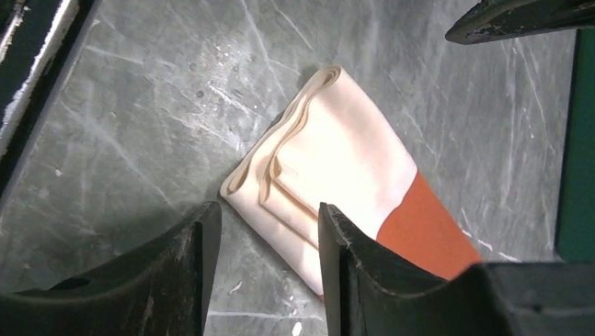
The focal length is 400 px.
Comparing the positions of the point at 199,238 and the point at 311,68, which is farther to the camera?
the point at 311,68

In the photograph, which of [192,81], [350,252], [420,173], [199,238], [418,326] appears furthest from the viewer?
[420,173]

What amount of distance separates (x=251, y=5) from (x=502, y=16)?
0.09 meters

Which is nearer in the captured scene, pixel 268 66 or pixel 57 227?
pixel 57 227

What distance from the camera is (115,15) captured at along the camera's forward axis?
12.1 centimetres

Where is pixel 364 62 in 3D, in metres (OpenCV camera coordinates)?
(0.032, -0.051, 0.195)

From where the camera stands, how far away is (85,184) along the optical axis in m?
0.12

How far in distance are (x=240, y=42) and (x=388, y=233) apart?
0.12 meters

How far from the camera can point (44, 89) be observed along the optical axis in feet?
0.37

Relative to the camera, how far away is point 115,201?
0.13 meters

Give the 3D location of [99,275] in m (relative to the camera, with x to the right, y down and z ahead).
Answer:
(-0.042, 0.023, 0.084)

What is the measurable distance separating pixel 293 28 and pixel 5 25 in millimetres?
100

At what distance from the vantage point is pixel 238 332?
0.17 m

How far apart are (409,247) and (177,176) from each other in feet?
0.45

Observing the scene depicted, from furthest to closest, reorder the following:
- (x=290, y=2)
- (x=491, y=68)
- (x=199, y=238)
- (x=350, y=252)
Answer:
(x=491, y=68), (x=290, y=2), (x=199, y=238), (x=350, y=252)

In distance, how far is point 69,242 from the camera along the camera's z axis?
12.2cm

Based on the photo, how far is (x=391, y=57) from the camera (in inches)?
8.16

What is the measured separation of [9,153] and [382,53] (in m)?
0.16

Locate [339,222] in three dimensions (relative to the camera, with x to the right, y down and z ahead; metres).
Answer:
(0.013, 0.017, 0.123)

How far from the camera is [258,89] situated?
0.520ft

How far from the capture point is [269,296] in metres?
0.18

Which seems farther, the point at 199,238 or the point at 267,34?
the point at 267,34

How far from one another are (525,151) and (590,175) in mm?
96
